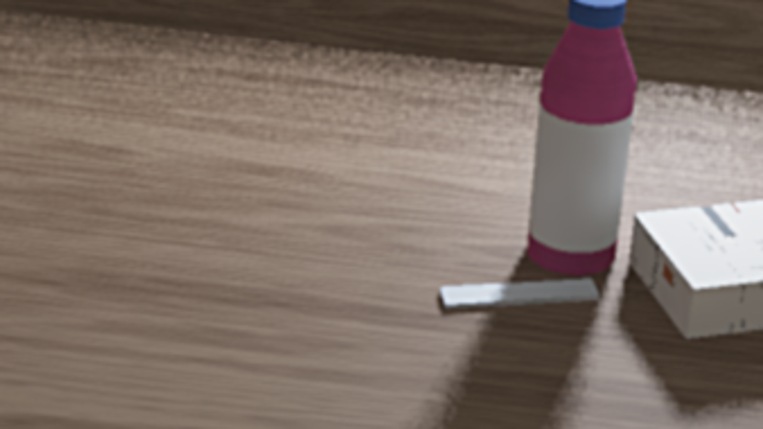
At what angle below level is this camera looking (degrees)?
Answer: 29
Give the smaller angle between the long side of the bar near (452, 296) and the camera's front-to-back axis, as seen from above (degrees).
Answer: 80
